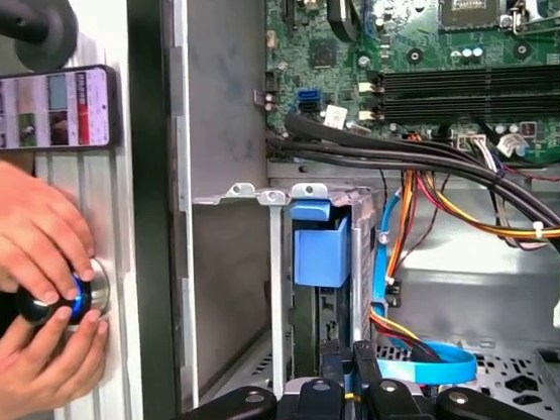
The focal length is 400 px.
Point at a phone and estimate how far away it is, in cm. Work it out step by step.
Location: (64, 108)
Edge pixels: (58, 69), (59, 149)
Size in pixels = √((59 − 58)² + (149 − 69)²) = 80 px
True size ≈ 7.8 cm
Depth = focal length × true size / size in pixels = 400 × 7.8 / 80 = 39.0 cm
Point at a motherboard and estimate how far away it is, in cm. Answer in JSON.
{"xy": [394, 44], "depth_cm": 30.4}
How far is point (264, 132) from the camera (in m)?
0.334
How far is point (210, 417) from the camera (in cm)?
9.5
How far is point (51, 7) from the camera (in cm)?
38.7
